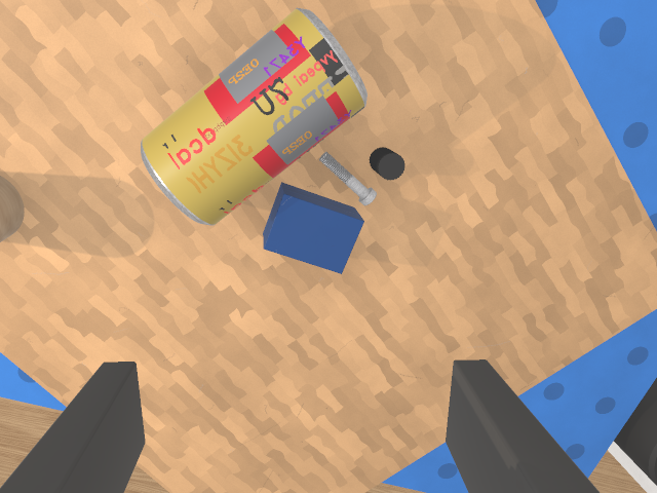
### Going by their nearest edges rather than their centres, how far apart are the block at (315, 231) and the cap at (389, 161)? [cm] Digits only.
2.9

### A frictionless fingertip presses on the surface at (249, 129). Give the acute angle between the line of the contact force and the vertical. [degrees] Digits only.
1

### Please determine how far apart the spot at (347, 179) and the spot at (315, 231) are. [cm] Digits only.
4.4

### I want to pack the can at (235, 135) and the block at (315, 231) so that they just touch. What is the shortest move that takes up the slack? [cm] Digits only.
1.2

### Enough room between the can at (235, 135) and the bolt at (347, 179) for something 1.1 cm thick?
Yes

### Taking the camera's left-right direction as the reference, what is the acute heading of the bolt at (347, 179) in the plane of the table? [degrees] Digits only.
43

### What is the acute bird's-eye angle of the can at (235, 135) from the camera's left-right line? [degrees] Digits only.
36

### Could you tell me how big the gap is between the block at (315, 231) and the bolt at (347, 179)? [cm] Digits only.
0.6

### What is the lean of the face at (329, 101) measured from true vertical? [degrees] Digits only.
65

